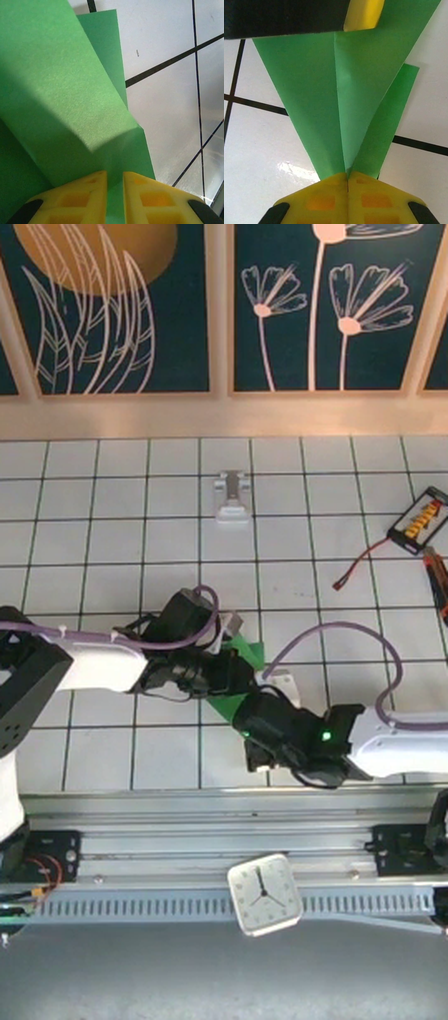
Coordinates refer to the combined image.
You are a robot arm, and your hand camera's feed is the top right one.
Depth estimate for the folded wings near <334, 101>, please.
[a] 11 cm
[b] 20 cm
[c] 39 cm
[d] 6 cm
a
How much distance separates the camera from point <409, 51>?
[a] 16 cm
[b] 10 cm
b
Does the camera see point <249, 98> from a shorter distance than point <391, 56>?
[a] No
[b] Yes
a
Okay, point <286, 104> versus point <435, 150>: which one's closer to the camera?
[a] point <286, 104>
[b] point <435, 150>
b
Determine the distance from the folded wings near <334, 101> to point <306, 85>. Measure in cm. Round it.
2 cm
I'd like to know the distance between point <436, 137> and point <391, 56>.
[a] 5 cm
[b] 10 cm
[c] 2 cm
a
